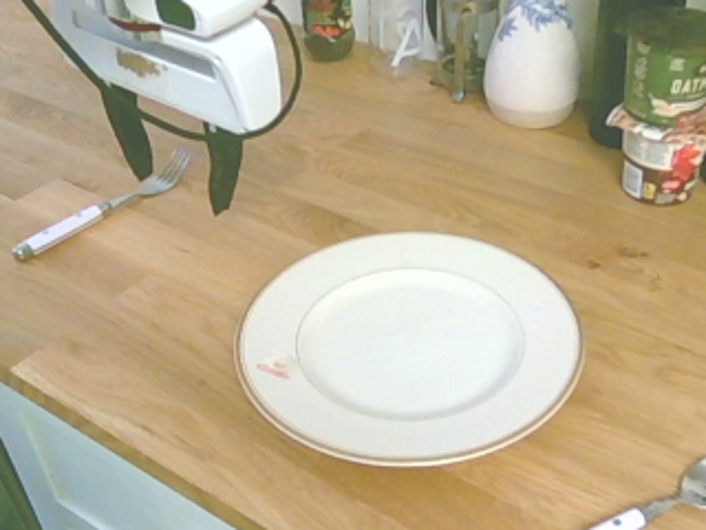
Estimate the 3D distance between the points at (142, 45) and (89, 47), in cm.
5.9
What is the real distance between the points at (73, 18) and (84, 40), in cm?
1.8
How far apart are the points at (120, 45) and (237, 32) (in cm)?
11.2
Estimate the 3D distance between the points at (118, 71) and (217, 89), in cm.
10.3
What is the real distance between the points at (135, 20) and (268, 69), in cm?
9.6
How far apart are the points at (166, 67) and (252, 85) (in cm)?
7.5
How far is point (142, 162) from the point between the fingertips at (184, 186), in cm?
4.2
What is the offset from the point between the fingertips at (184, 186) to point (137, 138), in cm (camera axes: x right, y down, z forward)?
-3.5, -3.9, -1.3
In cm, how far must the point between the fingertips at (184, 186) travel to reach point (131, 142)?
5.5
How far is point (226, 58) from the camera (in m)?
0.58
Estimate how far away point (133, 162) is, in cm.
73.8
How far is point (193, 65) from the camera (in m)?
0.62
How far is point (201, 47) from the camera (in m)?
0.59
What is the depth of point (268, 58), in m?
0.61
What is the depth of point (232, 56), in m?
0.59
